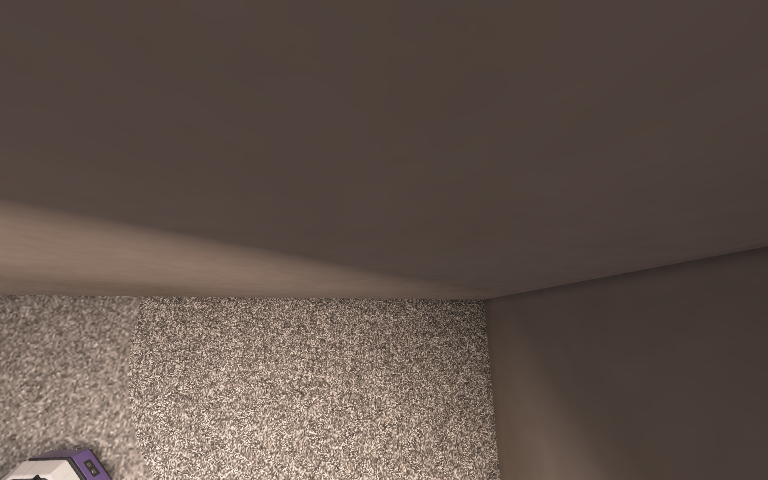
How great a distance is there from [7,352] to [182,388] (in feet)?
3.513

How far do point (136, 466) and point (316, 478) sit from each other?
103.0 centimetres

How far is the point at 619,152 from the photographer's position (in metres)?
0.300

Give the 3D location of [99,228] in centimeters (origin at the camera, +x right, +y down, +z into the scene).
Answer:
(-53.2, -2.1, 54.6)

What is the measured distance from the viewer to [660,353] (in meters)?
0.884

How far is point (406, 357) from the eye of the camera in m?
1.973

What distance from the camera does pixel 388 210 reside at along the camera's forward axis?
0.456m

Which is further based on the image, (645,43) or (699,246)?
(699,246)

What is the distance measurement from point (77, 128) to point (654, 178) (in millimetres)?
613

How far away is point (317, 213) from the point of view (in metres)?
0.469

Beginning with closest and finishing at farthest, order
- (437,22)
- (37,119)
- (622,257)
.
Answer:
(437,22) → (37,119) → (622,257)

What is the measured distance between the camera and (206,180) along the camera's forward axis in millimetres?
361

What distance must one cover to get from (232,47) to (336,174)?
170mm

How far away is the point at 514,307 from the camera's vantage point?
1713 millimetres

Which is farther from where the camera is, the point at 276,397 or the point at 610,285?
the point at 276,397

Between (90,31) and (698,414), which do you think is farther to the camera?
(698,414)

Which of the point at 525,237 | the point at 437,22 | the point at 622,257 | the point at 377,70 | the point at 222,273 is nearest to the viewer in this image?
the point at 437,22

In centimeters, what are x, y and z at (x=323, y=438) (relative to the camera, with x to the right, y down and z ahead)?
(-37.3, 122.4, 180.2)

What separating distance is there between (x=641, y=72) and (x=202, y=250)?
0.813 meters

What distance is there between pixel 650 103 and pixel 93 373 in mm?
2690

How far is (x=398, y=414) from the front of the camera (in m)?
1.875

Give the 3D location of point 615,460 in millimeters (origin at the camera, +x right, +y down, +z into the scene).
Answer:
(813, 775, 1026)

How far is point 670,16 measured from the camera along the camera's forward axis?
168mm
